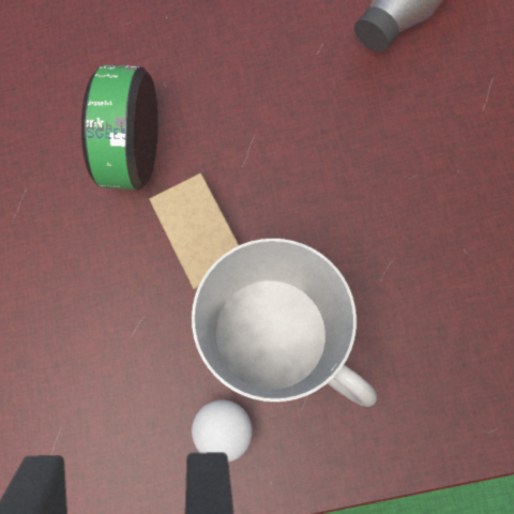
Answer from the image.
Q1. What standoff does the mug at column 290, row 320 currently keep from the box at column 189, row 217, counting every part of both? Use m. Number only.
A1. 0.008

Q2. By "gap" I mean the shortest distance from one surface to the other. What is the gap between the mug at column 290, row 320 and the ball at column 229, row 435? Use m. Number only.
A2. 0.012

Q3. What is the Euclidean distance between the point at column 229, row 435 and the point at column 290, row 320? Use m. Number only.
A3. 0.094

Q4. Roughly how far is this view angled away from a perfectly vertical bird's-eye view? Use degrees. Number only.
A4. 12

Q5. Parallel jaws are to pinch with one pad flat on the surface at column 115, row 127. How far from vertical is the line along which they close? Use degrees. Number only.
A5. 24

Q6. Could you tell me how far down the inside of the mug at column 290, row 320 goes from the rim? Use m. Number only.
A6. 0.103

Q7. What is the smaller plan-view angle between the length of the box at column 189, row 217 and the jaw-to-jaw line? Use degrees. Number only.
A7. 65

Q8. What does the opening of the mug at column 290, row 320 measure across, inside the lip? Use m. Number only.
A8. 0.085

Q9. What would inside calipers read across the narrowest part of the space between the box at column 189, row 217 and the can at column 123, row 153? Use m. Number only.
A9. 0.009

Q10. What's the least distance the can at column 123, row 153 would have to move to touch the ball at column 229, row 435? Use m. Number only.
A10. 0.155

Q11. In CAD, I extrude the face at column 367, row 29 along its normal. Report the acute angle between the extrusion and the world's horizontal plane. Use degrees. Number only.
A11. 0

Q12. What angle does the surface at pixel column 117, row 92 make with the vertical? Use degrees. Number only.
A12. 81

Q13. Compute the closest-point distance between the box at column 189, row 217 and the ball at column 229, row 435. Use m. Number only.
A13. 0.076

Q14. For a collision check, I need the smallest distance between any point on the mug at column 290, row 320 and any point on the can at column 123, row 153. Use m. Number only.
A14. 0.093

